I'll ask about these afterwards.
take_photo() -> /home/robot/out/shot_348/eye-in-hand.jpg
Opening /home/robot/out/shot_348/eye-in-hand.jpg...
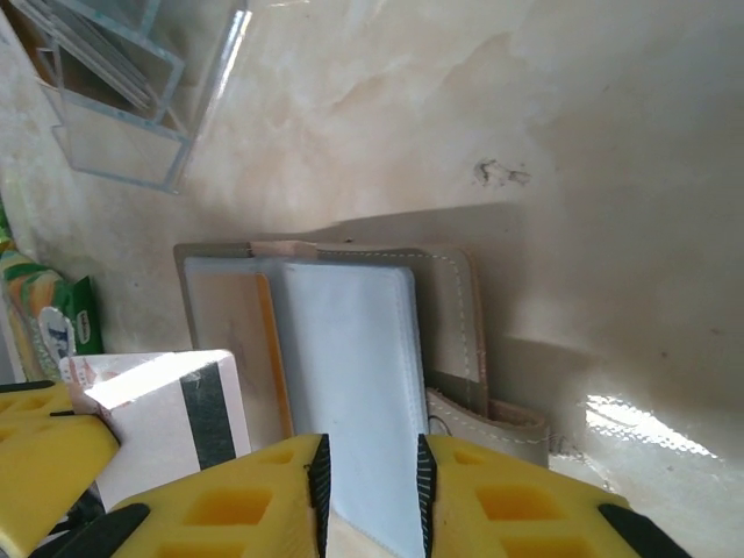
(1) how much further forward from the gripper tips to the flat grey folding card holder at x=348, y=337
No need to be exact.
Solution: 5 cm
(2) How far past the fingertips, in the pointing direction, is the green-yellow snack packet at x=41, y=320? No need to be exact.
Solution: 21 cm
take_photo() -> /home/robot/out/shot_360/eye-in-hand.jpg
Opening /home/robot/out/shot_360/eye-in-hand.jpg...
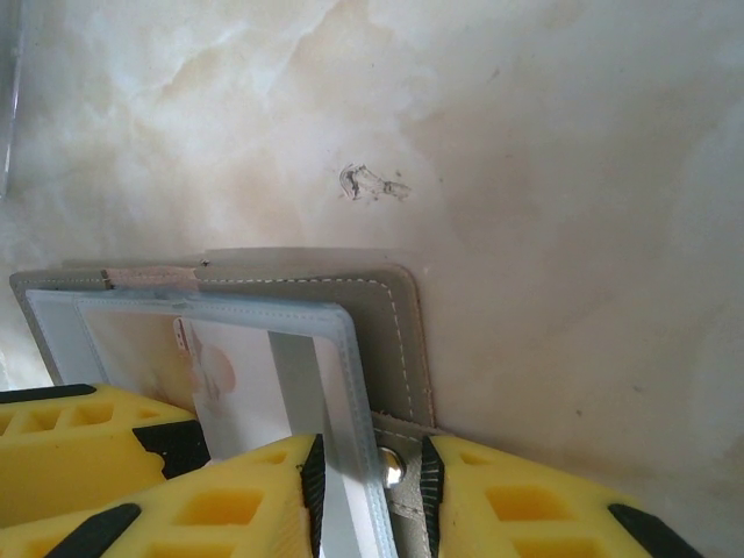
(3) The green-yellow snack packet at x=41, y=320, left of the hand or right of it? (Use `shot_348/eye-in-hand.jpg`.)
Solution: Left
